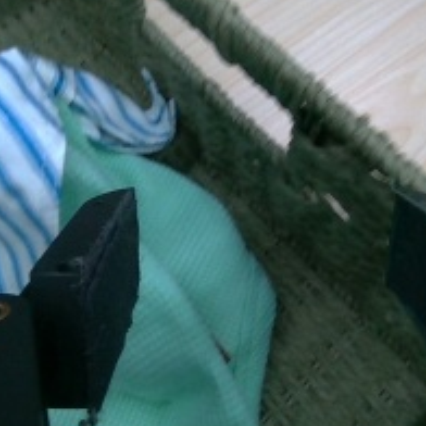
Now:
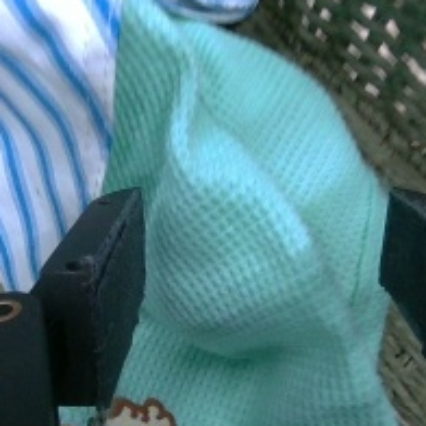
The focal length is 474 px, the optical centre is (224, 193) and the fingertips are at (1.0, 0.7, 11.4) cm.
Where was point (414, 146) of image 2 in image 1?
[289, 236]
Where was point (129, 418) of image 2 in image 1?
out of view
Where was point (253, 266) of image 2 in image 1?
[157, 332]
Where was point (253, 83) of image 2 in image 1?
[165, 200]
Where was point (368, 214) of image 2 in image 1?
[247, 290]
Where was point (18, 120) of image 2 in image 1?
out of view
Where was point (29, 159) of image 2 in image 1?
[6, 264]
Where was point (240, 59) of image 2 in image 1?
[157, 182]
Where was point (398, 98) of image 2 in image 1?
[272, 204]
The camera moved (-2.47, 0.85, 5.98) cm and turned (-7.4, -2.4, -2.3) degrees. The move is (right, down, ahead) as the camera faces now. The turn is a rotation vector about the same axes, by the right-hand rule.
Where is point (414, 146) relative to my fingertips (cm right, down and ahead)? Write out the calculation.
In image 1: (289, 236)
Lens distortion: small
With the camera's turn undone = (289, 236) rotated by (7.4, 2.4, 2.3) degrees = (309, 178)
Shift in x = 309 − 414 = -105 px
Pixels from centre = 309 − 224 = 85 px
Depth = (focal length × move right − pixels from centre × move ahead) ÷ shift = (474 × (-2.47) − 85 × 5.98) ÷ (-105) = (-1170.78 − 508.3) ÷ (-105) = -1679.08 ÷ (-105) = 16.0 cm
Right of the camera = (x − centre x) × depth ÷ focal length = (414 − 224) × 16.0 ÷ 474 = 6.4 cm
Down from the camera = (y − centre y) × depth ÷ focal length = (146 − 193) × 16.0 ÷ 474 = -1.6 cm
From the fingertips = (right, down, depth) − fingertips = (6.4, -1.6, 16.0) − (1.0, 0.7, 11.4) = (5.4, -2.3, 4.6) cm
Between the fingers? no
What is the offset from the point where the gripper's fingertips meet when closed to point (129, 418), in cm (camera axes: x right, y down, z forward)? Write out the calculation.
In image 1: out of view, so can't triangulate
Estimated depth ≈ 13.7 cm
Right of the camera = (x − centre x) × depth ÷ focal length = (129 − 224) × 13.7 ÷ 474 = -2.7 cm
Down from the camera = (y − centre y) × depth ÷ focal length = (418 − 193) × 13.7 ÷ 474 = 6.5 cm
From the fingertips = (right, down, depth) − fingertips = (-2.7, 6.5, 13.7) − (1.0, 0.7, 11.4) = (-3.7, 5.8, 2.3) cm
Between the fingers? no
